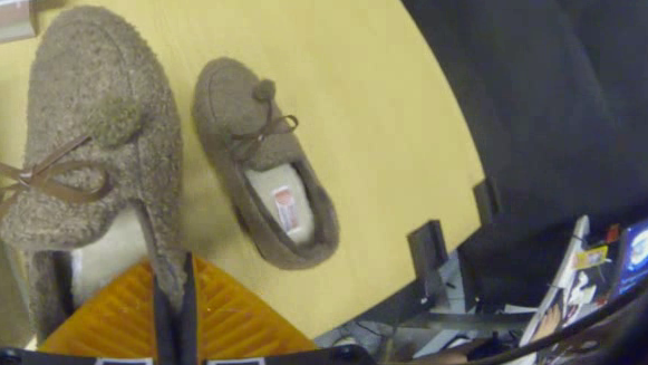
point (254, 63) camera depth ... 393 mm
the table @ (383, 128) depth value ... 466 mm
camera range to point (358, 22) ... 509 mm
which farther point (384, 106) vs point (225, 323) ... Point (384, 106)
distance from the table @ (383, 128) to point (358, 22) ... 197 mm
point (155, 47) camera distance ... 331 mm
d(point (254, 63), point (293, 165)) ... 170 mm
